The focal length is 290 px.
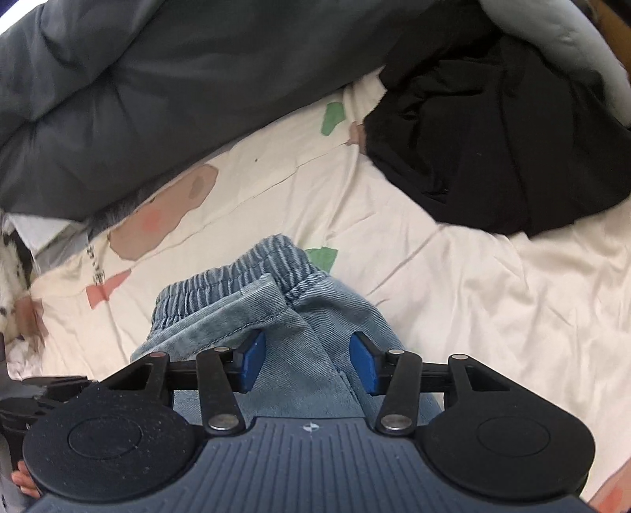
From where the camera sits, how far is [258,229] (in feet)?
0.941

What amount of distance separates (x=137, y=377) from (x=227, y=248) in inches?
9.04

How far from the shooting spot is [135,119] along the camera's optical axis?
29.2 cm

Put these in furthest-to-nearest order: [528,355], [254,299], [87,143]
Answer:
1. [87,143]
2. [528,355]
3. [254,299]

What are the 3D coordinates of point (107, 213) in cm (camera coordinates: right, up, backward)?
(-35.1, 9.2, -40.9)

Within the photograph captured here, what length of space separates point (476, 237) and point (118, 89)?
0.434m

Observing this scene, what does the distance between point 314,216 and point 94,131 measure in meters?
0.328

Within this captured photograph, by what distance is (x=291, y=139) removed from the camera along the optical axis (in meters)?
0.324

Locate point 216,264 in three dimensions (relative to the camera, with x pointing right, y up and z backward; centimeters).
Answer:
(-9.8, 0.3, -29.0)

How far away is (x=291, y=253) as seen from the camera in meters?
0.177

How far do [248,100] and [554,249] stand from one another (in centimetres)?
36.0

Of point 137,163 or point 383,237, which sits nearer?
point 383,237

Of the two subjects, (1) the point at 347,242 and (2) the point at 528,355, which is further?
(1) the point at 347,242

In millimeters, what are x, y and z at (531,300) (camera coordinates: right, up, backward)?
(171, -26, -182)

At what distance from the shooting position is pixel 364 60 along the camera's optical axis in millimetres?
277

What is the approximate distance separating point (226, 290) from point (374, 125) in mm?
229

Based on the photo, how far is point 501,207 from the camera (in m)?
0.196

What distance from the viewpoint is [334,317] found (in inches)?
6.36

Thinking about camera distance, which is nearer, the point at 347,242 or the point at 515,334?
the point at 515,334

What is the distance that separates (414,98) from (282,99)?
163 millimetres

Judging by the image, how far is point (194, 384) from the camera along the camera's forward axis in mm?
81

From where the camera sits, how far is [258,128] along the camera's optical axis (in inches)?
13.90

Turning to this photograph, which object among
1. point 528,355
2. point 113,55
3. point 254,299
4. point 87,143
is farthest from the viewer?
point 87,143
